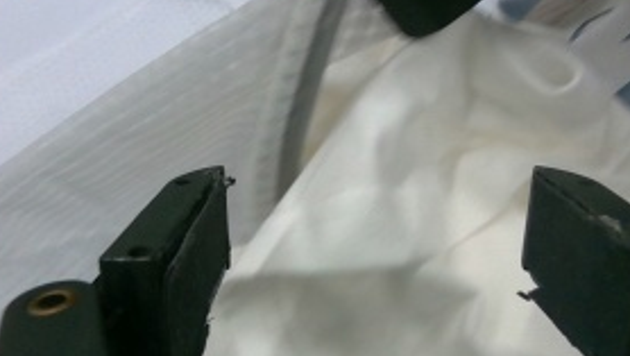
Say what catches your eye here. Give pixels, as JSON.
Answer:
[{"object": "crumpled white cloth garment", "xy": [402, 234]}]

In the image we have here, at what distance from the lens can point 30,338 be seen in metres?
0.059

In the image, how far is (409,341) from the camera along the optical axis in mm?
194

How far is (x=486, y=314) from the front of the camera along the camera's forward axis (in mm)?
199

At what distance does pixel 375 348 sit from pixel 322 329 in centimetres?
2.2

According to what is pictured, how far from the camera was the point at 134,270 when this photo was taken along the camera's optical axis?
67mm

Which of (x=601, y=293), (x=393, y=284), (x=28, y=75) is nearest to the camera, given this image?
(x=601, y=293)

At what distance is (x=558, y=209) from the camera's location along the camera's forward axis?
8.1 cm

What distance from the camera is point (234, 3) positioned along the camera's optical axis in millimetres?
365

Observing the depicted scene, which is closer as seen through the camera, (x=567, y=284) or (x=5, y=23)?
(x=567, y=284)

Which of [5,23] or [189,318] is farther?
[5,23]

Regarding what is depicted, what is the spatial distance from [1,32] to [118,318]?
359 millimetres

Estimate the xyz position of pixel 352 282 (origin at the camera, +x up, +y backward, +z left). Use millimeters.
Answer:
(-42, -198, -15)

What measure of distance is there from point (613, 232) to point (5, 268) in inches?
10.23

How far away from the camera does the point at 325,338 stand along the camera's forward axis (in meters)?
0.192

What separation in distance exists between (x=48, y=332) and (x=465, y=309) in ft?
0.562

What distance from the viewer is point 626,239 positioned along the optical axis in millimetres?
66

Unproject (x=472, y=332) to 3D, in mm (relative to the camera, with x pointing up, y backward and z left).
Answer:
(-62, -195, -63)
